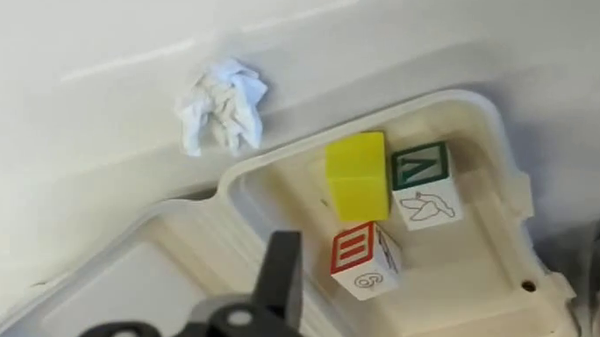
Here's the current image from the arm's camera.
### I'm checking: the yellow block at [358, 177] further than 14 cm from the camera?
Yep.

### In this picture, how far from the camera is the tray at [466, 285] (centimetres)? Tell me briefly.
40.9 cm, roughly.

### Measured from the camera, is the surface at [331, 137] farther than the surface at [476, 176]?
Nope.

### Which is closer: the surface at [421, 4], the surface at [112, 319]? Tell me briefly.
I'd say the surface at [421, 4].

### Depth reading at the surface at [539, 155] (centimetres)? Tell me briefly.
Its depth is about 33.7 cm.

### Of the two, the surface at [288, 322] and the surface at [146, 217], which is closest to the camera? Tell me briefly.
The surface at [288, 322] is nearer.

